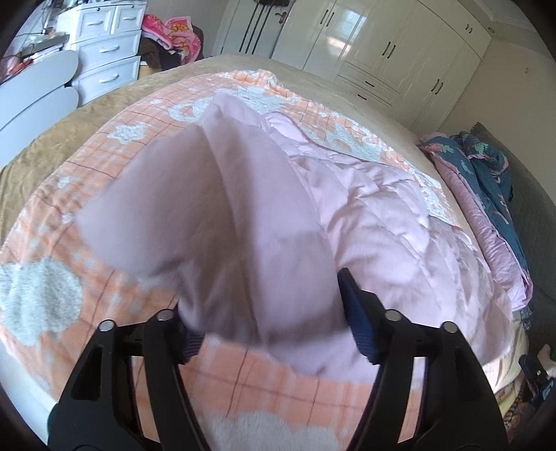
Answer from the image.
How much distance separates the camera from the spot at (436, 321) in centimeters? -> 11.9cm
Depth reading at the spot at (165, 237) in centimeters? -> 10.7cm
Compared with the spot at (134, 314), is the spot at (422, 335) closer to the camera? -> Yes
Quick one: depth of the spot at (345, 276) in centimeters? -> 10.5cm
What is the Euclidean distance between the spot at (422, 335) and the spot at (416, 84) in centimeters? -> 299.3cm
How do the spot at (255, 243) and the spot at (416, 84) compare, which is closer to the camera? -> The spot at (255, 243)
